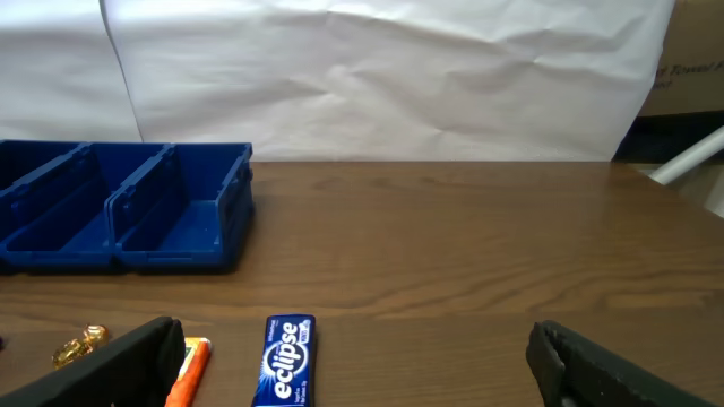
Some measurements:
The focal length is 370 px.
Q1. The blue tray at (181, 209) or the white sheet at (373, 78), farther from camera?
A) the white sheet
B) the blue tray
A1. A

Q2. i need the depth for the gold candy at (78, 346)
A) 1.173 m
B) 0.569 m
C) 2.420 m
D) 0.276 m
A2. D

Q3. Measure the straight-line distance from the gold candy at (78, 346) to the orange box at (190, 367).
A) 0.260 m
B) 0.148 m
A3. A

